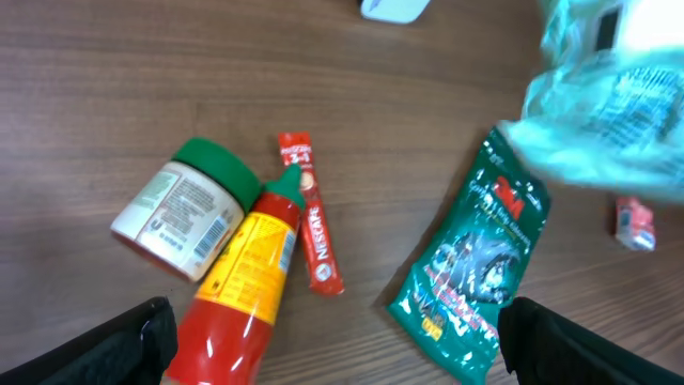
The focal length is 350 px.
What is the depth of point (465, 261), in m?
0.38
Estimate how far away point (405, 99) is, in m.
0.42
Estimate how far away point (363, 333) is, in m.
0.32
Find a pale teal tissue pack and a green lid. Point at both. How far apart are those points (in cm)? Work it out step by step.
Pale teal tissue pack: at (596, 134), depth ≈ 9.8 cm
Green lid: at (200, 153), depth ≈ 23.3 cm
Difference across the image ≈ 16.9 cm
Depth difference = 23.3 - 9.8 = 13.5 cm
Total distance = √(difference across the image² + depth difference²) = √(16.9² + 13.5²) = 21.6 cm
